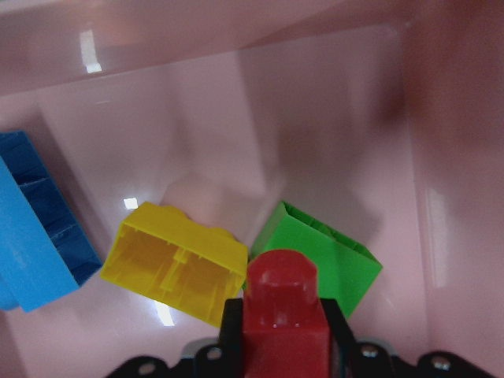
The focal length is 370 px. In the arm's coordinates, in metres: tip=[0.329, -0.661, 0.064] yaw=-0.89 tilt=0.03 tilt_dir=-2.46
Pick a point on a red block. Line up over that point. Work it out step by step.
Red block: at (286, 328)
Where the gripper would land: (280, 320)
Error right in the image ≈ -0.001 m
Error up in the image ≈ 0.013 m, after correcting for the viewing angle (in raw pixels, the point is below the landing spot)
Image right, in the arm's axes = (cos(yaw), sin(yaw)) = (cos(-0.89), sin(-0.89)) = (0.629, -0.777)
Image up, in the arm's axes = (-sin(yaw), cos(yaw)) = (0.777, 0.629)
Move = error right × image right + error up × image up = -0.001 × (0.629, -0.777) + 0.013 × (0.777, 0.629) = (0.009, 0.009) m
New position = tip + move = (0.329, -0.661) + (0.009, 0.009) = (0.338, -0.652) m
Distance to move = √(0.009² + 0.009²) = 0.013 m
Lined up already (within 0.02 m)? 0.013 < 0.02, so yes
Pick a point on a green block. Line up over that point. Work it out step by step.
Green block: at (349, 268)
Where the gripper would land: (280, 320)
Error right in the image ≈ 0.038 m
Error up in the image ≈ 0.010 m
Image right, in the arm's axes = (cos(yaw), sin(yaw)) = (cos(-0.89), sin(-0.89)) = (0.629, -0.777)
Image up, in the arm's axes = (-sin(yaw), cos(yaw)) = (0.777, 0.629)
Move = error right × image right + error up × image up = 0.038 × (0.629, -0.777) + 0.010 × (0.777, 0.629) = (0.032, -0.023) m
New position = tip + move = (0.329, -0.661) + (0.032, -0.023) = (0.361, -0.684) m
Distance to move = √(0.032² + (-0.023)²) = 0.039 m
Lined up already (within 0.02 m)? 0.039 ≥ 0.02, so no
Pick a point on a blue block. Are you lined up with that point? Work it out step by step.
Blue block: at (48, 256)
Where the gripper would land: (280, 320)
Error right in the image ≈ -0.117 m
Error up in the image ≈ 0.022 m
Image right, in the arm's axes = (cos(yaw), sin(yaw)) = (cos(-0.89), sin(-0.89)) = (0.629, -0.777)
Image up, in the arm's axes = (-sin(yaw), cos(yaw)) = (0.777, 0.629)
Move = error right × image right + error up × image up = -0.117 × (0.629, -0.777) + 0.022 × (0.777, 0.629) = (-0.056, 0.105) m
New position = tip + move = (0.329, -0.661) + (-0.056, 0.105) = (0.273, -0.556) m
Distance to move = √((-0.056)² + 0.105²) = 0.119 m
Lined up (within 0.02 m)? 0.119 ≥ 0.02, so no
